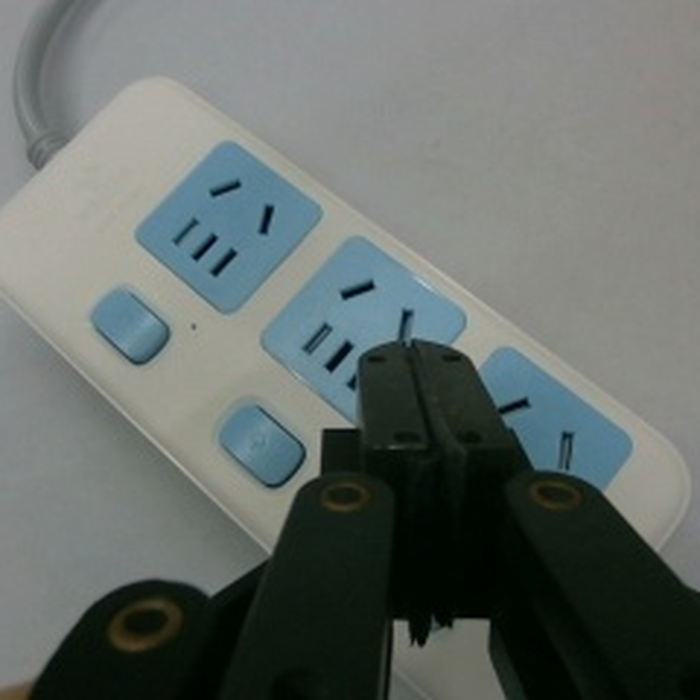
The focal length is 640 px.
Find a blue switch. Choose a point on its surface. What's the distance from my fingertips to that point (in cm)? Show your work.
Where the fingertips would meet: at (413, 392), depth ≈ 11.4 cm
Blue switch: at (258, 441), depth ≈ 13.3 cm
Ahead = object depth - fingertip depth = 13.3 - 11.4 = 1.9 cm
Right of the fingertips ≈ -3.1 cm
Down from the fingertips ≈ 1.2 cm
Straight-line distance = sqrt(ahead^2 + right^2 + down^2) = sqrt(1.9^2 + (-3.1)^2 + 1.2^2) = 3.8 cm
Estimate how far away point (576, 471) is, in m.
0.13
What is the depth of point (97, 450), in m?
0.17
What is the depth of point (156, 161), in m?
0.16
